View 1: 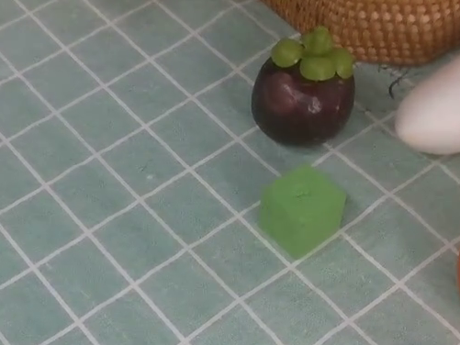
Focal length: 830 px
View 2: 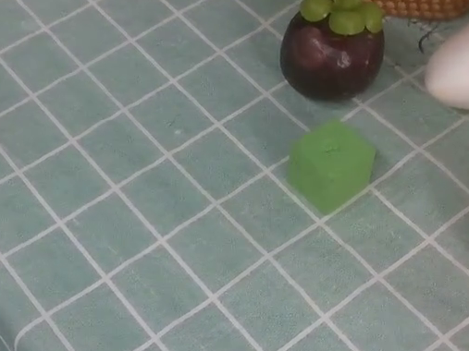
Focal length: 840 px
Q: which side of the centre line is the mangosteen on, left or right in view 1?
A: right
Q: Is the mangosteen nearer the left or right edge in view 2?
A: right
